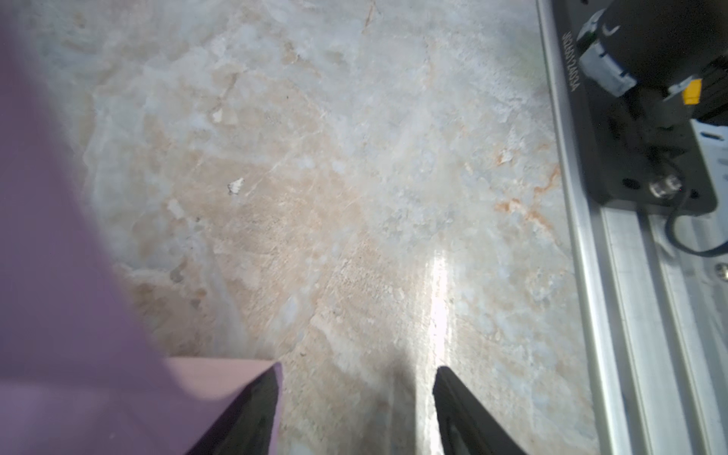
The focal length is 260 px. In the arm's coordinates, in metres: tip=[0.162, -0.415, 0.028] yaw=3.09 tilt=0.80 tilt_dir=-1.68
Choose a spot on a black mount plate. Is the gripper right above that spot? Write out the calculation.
Black mount plate: at (598, 157)
Where the gripper would land: (356, 368)
Error right in the picture ≈ 0.139 m
Error up in the picture ≈ 0.102 m
Picture right, in the arm's axes = (cos(yaw), sin(yaw)) = (cos(3.09), sin(3.09)) = (-0.999, 0.052)
Picture up, in the arm's axes = (-sin(yaw), cos(yaw)) = (-0.052, -0.999)
Move = error right × picture right + error up × picture up = 0.139 × (-0.999, 0.052) + 0.102 × (-0.052, -0.999) = (-0.144, -0.095) m
Goal = tip + move = (0.162, -0.415) + (-0.144, -0.095) = (0.018, -0.510) m
Distance to move = √((-0.144)² + (-0.095)²) = 0.173 m
Lined up (within 0.02 m)? 0.173 ≥ 0.02, so no
